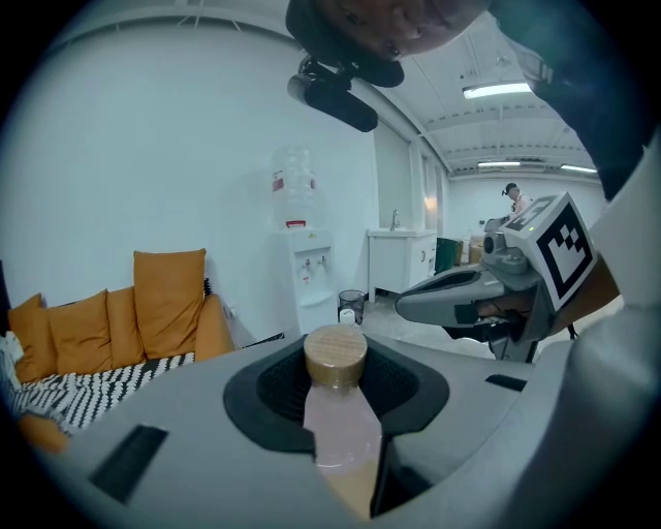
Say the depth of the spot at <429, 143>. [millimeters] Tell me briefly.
Along the camera's viewing axis, the spot at <429, 143> is 2813 mm out.
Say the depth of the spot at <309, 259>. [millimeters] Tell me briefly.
Along the camera's viewing axis, the spot at <309, 259> is 906 mm out.
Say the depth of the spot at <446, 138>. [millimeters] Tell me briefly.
Along the camera's viewing axis, the spot at <446, 138> is 2652 mm out.
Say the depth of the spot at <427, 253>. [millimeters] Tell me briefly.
Along the camera's viewing axis, the spot at <427, 253> is 1740 mm out.
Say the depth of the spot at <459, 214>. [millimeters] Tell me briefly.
Along the camera's viewing axis, the spot at <459, 214> is 4355 mm out.
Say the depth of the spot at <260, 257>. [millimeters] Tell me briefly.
Along the camera's viewing axis, the spot at <260, 257> is 1028 mm out.
